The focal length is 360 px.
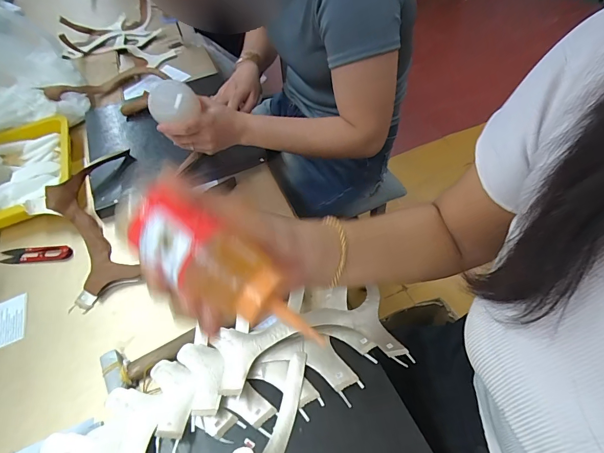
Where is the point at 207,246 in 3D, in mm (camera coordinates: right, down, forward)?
(-55, 11, 211)

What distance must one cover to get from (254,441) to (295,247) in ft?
0.759

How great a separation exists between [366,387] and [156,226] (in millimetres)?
292

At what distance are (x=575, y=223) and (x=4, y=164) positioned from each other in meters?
0.850

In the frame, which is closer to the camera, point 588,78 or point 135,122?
point 588,78

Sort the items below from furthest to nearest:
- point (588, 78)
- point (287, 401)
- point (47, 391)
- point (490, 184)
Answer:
point (47, 391) → point (287, 401) → point (490, 184) → point (588, 78)

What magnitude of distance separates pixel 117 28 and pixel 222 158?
69.5 centimetres

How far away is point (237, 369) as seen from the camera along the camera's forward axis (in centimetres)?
40.4

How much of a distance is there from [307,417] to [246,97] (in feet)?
1.756

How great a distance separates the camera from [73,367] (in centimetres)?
45.9

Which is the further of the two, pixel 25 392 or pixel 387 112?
pixel 387 112

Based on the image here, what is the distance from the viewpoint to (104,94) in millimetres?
805

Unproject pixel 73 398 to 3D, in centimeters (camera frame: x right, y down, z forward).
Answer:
(-27.8, 20.9, 43.6)

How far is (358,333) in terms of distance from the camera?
42.4 centimetres

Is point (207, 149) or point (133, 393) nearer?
point (133, 393)

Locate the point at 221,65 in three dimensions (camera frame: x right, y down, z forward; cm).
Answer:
(-22.3, -44.2, 99.6)

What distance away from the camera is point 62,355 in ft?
1.541

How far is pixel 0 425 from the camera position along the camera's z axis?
41.9cm

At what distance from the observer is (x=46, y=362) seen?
18.32 inches

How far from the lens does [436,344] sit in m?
0.513

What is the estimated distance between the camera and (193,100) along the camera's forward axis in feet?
1.659

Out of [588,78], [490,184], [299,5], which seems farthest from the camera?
[299,5]

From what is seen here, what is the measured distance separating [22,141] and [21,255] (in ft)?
0.893
